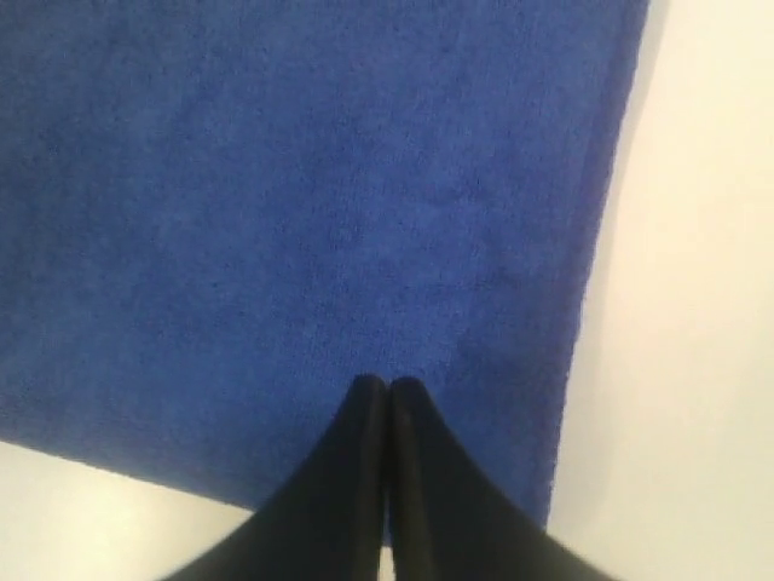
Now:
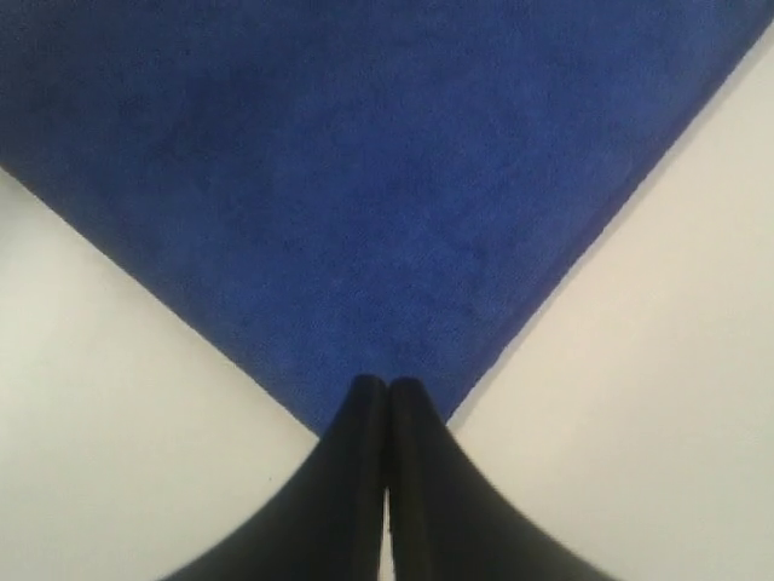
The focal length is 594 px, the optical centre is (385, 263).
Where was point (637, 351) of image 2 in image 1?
[659, 290]
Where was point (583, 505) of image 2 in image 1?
[665, 534]
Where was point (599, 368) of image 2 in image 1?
[612, 335]
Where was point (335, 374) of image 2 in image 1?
[260, 478]
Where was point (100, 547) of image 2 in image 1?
out of view
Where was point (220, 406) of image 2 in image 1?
[148, 560]
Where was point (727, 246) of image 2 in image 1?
[733, 83]
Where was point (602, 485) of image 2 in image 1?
[682, 498]
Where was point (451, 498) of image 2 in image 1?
on the gripper
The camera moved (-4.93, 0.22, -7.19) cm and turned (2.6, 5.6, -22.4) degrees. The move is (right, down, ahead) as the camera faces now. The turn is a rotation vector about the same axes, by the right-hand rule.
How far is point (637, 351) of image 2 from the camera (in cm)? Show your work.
Match in image 1: (659, 290)
Lens distortion: small
Corrected for the turn = (659, 290) rotated by (-2.6, -5.6, 22.4) degrees = (560, 403)
Parallax in x = 560 - 637 = -77 px
Pixels from centre = 560 - 385 = 175 px
Depth = (focal length * move right - pixels from centre * move ahead) / parallax = (594 * (-4.93) - 175 * (-7.19)) / (-77) = (-2928.42 - (-1258.25)) / (-77) = -1670.17 / (-77) = 21.7 cm
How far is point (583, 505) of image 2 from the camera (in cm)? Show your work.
Match in image 1: (665, 534)
Lens distortion: small
Corrected for the turn = (665, 534) rotated by (-2.6, -5.6, 22.4) degrees = (478, 633)
Parallax in y = 633 - 505 = 128 px
Pixels from centre = 633 - 263 = 370 px
Depth = (focal length * move down - pixels from centre * move ahead) / parallax = (594 * 0.22 - 370 * (-7.19)) / 128 = (130.68 - (-2660.3)) / 128 = 2790.98 / 128 = 21.8 cm
